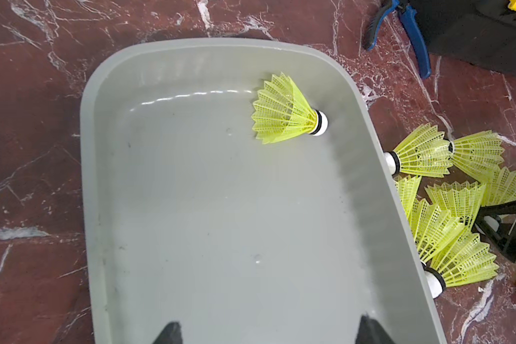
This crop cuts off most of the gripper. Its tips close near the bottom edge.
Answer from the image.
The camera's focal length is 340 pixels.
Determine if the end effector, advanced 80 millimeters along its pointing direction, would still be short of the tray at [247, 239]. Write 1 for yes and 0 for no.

1

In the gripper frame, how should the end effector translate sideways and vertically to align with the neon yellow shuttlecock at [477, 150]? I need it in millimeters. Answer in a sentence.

It's 264 millimeters to the right and 113 millimeters down in the gripper's frame.

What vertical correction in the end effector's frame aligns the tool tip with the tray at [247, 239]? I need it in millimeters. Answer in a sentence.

In gripper coordinates, the vertical correction needed to align with the tray at [247, 239] is 125 millimeters down.

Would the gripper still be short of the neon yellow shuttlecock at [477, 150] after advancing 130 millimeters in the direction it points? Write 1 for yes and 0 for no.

1

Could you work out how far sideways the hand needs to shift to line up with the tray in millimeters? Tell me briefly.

Should be 22 millimeters to the left.

